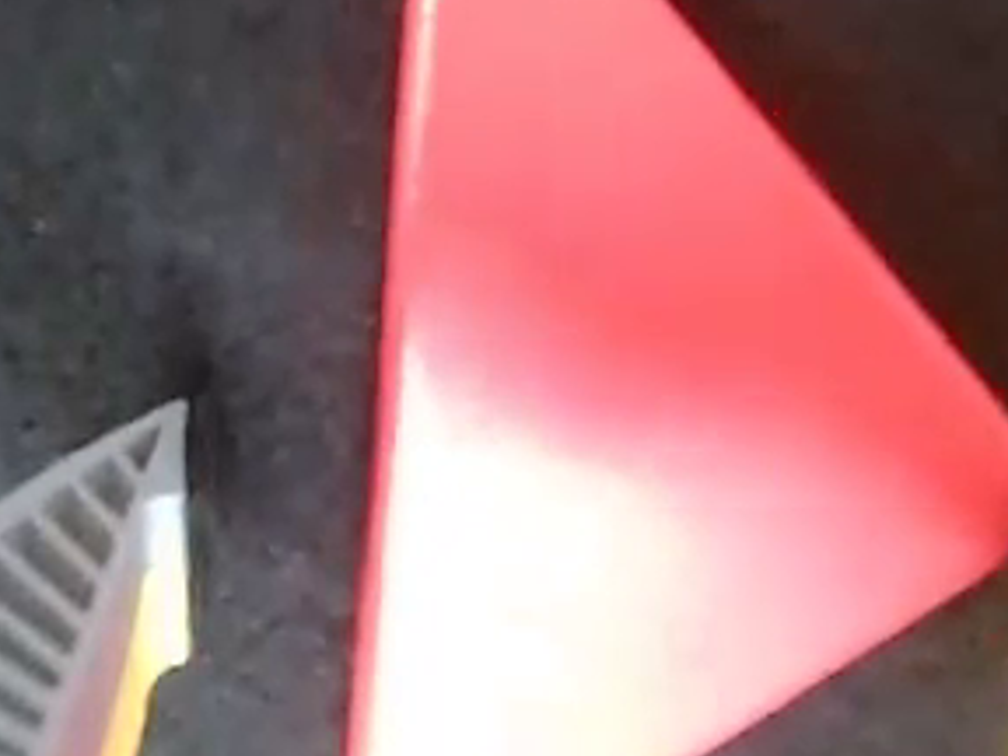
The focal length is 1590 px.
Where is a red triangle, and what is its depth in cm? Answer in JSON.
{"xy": [607, 229], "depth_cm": 10.5}
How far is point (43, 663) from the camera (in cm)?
9.6
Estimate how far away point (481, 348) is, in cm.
10.8
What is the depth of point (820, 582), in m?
0.115
